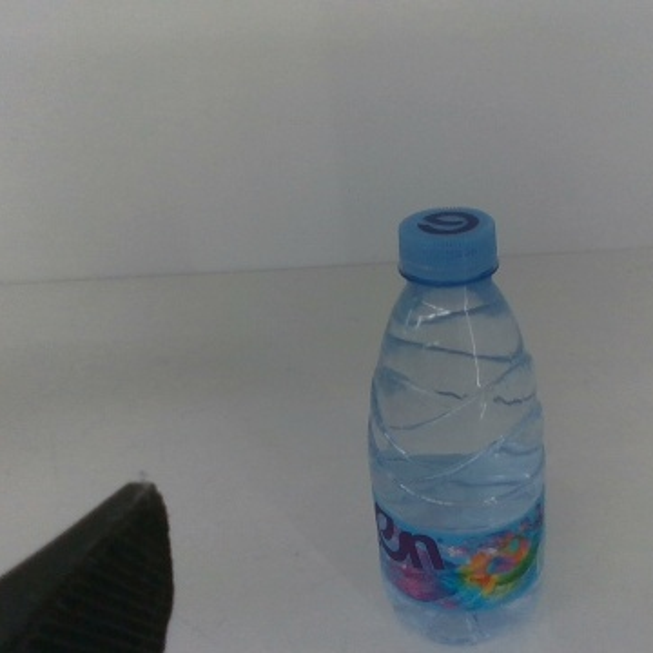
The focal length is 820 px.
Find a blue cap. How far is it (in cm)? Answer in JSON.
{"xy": [445, 234], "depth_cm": 24.9}
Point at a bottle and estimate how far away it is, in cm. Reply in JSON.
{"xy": [454, 425], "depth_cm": 26.9}
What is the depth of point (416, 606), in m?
0.308
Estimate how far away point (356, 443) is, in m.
0.439
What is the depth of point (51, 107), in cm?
60.3
